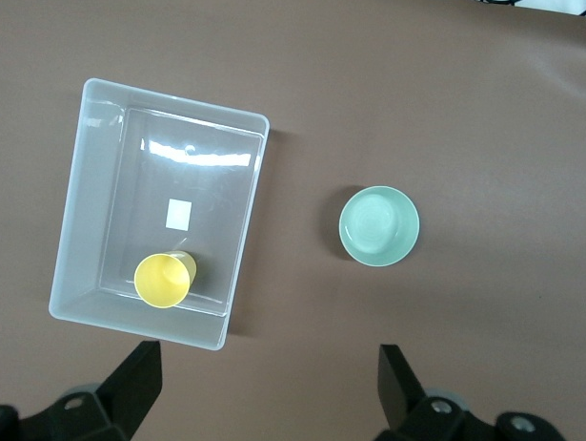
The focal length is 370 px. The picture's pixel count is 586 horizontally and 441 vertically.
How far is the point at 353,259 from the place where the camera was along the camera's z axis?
592 mm

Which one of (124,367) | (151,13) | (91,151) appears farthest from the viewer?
(151,13)

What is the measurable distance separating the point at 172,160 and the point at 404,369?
1.712ft

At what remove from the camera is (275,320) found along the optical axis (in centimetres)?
59.8

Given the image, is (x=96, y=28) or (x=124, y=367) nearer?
(x=124, y=367)

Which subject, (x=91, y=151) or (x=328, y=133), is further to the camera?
(x=328, y=133)

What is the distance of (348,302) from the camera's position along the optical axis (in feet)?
1.961

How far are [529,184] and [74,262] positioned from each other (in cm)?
70.3

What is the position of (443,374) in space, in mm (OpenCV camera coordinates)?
(252, 258, 610)

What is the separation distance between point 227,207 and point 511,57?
50.1 cm

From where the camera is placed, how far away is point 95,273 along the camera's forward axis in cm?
58.2

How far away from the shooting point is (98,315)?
51.2cm

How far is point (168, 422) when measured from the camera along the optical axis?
608mm

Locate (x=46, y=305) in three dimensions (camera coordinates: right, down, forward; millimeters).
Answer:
(-397, 137, 589)

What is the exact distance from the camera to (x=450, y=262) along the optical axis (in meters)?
0.596

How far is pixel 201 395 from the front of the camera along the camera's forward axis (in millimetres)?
606

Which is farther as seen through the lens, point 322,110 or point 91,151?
point 322,110

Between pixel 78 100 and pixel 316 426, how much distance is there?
646mm

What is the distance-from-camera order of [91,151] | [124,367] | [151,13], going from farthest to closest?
[151,13], [91,151], [124,367]

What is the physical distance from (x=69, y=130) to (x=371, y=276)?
525 millimetres

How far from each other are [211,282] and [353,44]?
43.1 centimetres

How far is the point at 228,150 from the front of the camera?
575 mm

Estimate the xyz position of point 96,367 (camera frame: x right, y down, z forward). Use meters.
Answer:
(-0.321, 0.241, 0.598)
